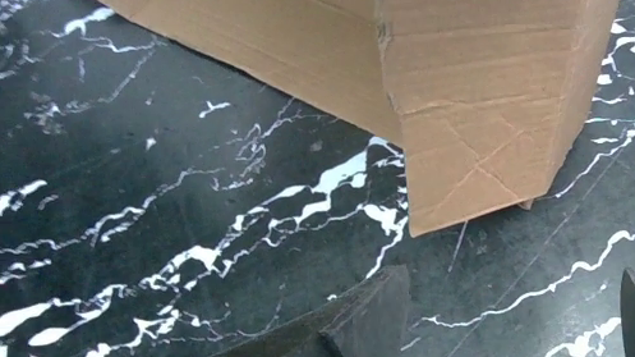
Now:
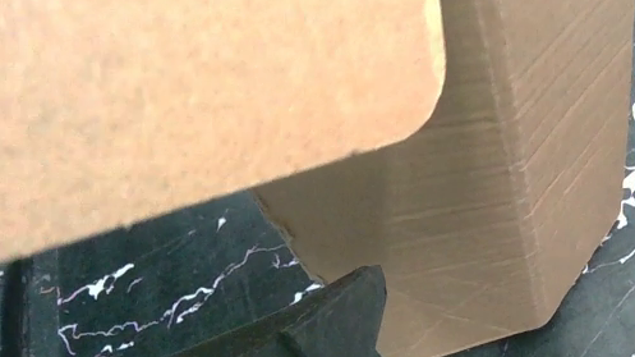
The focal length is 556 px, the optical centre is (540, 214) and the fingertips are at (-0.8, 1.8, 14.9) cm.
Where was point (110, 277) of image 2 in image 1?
[17, 193]
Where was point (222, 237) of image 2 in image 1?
[153, 158]
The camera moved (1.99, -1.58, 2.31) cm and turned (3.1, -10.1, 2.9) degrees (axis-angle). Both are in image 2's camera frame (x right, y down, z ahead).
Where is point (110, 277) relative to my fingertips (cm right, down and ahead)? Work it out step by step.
In image 1: (17, 193)
Lens distortion: small
Without the rotation = (17, 193) rotated by (-3.1, 10.1, -2.9) degrees = (177, 245)
Parallax in x = 177 - 110 = 67 px
Pixels from centre = 177 - 540 = -363 px
Depth = (focal length * move right - pixels from centre * move ahead) / parallax = (556 * 1.99 - (-363) * 2.31) / 67 = (1106.44 - (-838.53)) / 67 = 1944.97 / 67 = 29.0 cm
Right of the camera ≈ -22.7 cm
Down from the camera ≈ 3.3 cm
From the fingertips = (right, down, depth) - fingertips = (-22.7, 3.3, 29.0) - (-0.8, 1.8, 14.9) = (-21.9, 1.5, 14.1) cm
If I closed now, would that point be between the fingertips? no
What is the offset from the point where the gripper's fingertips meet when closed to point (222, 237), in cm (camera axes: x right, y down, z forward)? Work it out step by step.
In image 1: (153, 158)
Lens distortion: small
Without the rotation = (153, 158) rotated by (-3.1, 10.1, -2.9) degrees = (283, 208)
Parallax in x = 283 - 222 = 61 px
Pixels from centre = 283 - 540 = -257 px
Depth = (focal length * move right - pixels from centre * move ahead) / parallax = (556 * 1.99 - (-257) * 2.31) / 61 = (1106.44 - (-593.67)) / 61 = 1700.11 / 61 = 27.9 cm
Right of the camera = (x - centre x) * depth / focal length = (222 - 540) * 27.9 / 556 = -16.0 cm
Down from the camera = (y - centre y) * depth / focal length = (237 - 214) * 27.9 / 556 = 1.2 cm
From the fingertips = (right, down, depth) - fingertips = (-16.0, 1.2, 27.9) - (-0.8, 1.8, 14.9) = (-15.2, -0.6, 13.0) cm
If I closed now, would that point be between the fingertips? no
